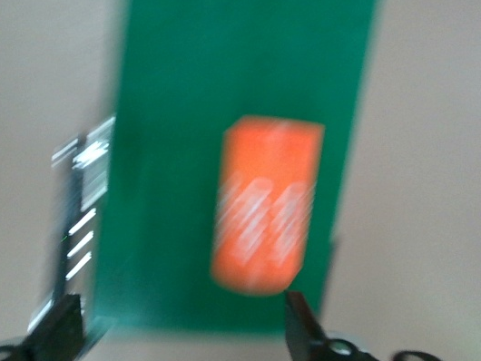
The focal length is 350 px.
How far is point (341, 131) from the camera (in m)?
0.210
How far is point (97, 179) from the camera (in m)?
0.210
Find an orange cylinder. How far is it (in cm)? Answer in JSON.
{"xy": [270, 158], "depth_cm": 19.7}
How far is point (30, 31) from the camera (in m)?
0.241
